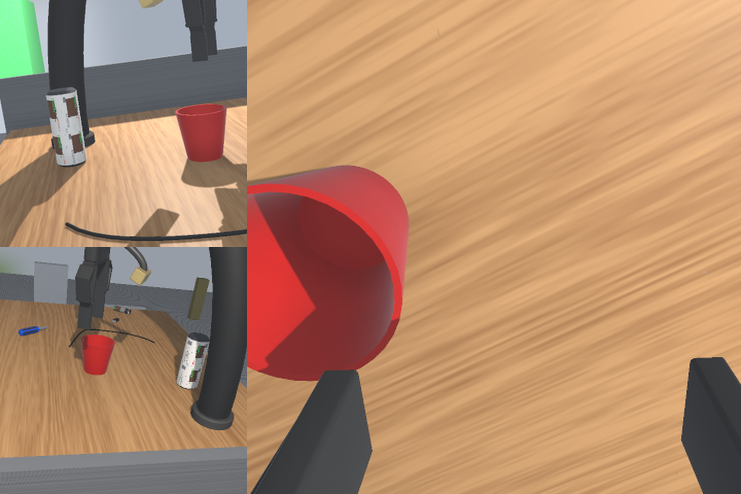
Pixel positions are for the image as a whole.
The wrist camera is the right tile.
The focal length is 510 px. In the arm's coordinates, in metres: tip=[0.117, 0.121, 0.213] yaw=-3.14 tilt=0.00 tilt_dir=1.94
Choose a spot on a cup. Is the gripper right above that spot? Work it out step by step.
Cup: pixel (303, 271)
Where the gripper would land: (519, 208)
Error right in the image ≈ -0.109 m
Error up in the image ≈ -0.022 m
Image right, in the arm's axes = (cos(yaw), sin(yaw)) = (cos(-3.14), sin(-3.14)) = (-1.000, -0.002)
Image up, in the arm's axes = (-sin(yaw), cos(yaw)) = (0.002, -1.000)
Move = error right · image right + error up · image up = -0.109 · (-1.000, -0.002) + (-0.022) · (0.002, -1.000) = (0.109, 0.022) m
New position = tip + move = (0.117, 0.121) + (0.109, 0.022) = (0.226, 0.143) m
Distance to move = √(0.109² + 0.022²) = 0.111 m
Lined up (within 0.02 m)? 0.111 ≥ 0.02, so no
